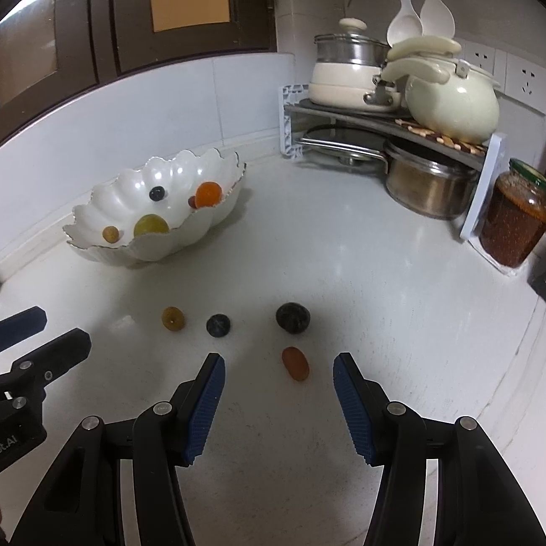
- Plotting raw top-origin pixel (x, y) centers on a standard y-up chart, which point sits nearer the chart's top, the orange oblong fruit seen at (208,194) or the reddish oval fruit seen at (295,360)?
- the reddish oval fruit
- If a background remover erased everything farther away than the nearer of the reddish oval fruit seen at (295,360) and the orange oblong fruit seen at (208,194), would the reddish oval fruit seen at (295,360) survive?
- yes
- Does a push to the left in the image carry the dark blue fruit seen at (292,317) toward or away from the orange oblong fruit seen at (208,194)?
- toward
- If I poke the left side of the orange oblong fruit seen at (208,194), as seen in the image, does it move closer to the dark blue fruit seen at (292,317)?
- yes
- If the items were listed from top to bottom as they appear in the image, would the orange oblong fruit seen at (208,194) come after the dark blue fruit seen at (292,317)?
- no
- Would `dist(the dark blue fruit seen at (292,317)) < dist(the orange oblong fruit seen at (208,194))` evaluate to true, with dist measured from the camera?
- yes
